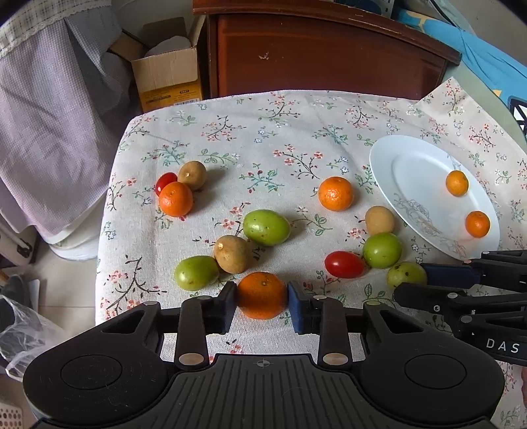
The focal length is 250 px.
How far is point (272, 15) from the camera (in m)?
0.23
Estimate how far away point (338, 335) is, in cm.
7.2
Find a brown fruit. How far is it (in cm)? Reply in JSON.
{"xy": [193, 173], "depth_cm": 21.0}
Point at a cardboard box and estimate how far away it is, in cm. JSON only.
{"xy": [167, 79], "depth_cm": 37.5}
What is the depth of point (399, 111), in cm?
36.7
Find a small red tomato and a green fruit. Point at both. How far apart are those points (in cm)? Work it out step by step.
Small red tomato: at (341, 264), depth ≈ 17.4 cm
Green fruit: at (267, 228), depth ≈ 18.0 cm
Offset in the image plane ≈ 6.0 cm
Depth offset = 18.0 - 17.4 = 0.6 cm
Straight-line distance = √(offset in the image plane² + depth offset²) = √(6.0² + 0.6²) = 6.0 cm
